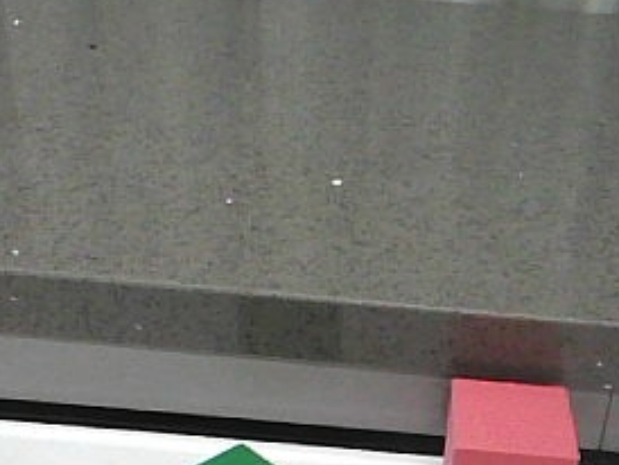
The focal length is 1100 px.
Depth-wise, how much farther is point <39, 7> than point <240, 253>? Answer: 43.5 cm
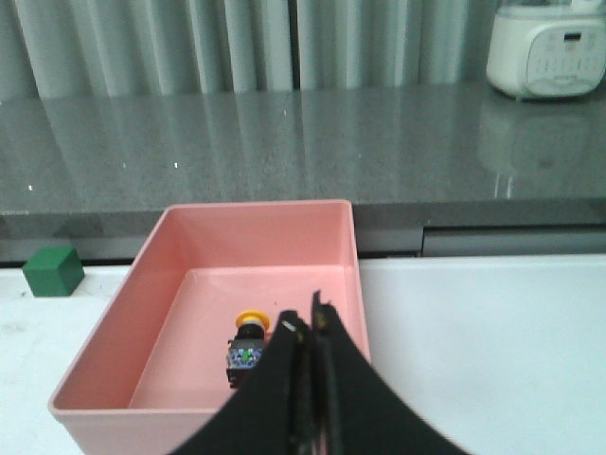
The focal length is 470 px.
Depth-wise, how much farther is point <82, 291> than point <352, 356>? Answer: 53.8 cm
